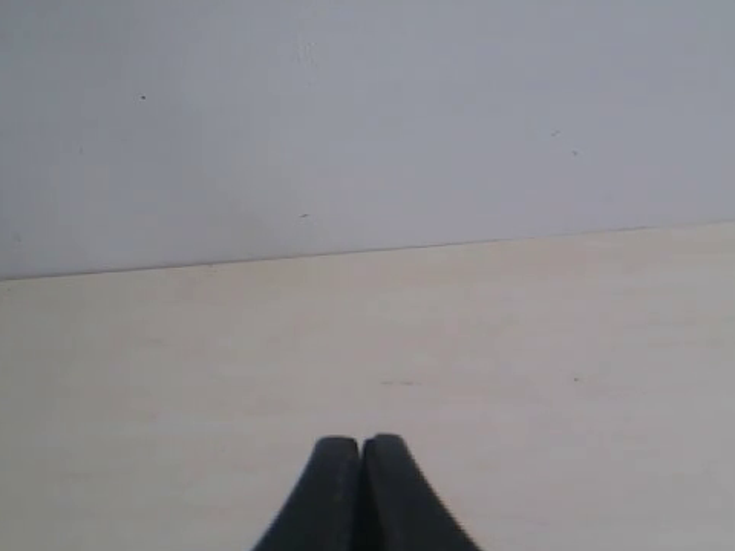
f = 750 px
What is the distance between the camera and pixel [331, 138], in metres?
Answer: 0.563
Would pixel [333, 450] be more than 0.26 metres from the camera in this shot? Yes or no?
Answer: no
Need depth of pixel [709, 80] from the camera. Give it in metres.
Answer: 0.517
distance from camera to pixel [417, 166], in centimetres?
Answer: 57.8
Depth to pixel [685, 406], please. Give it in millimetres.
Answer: 492
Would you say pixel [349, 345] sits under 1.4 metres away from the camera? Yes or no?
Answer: yes
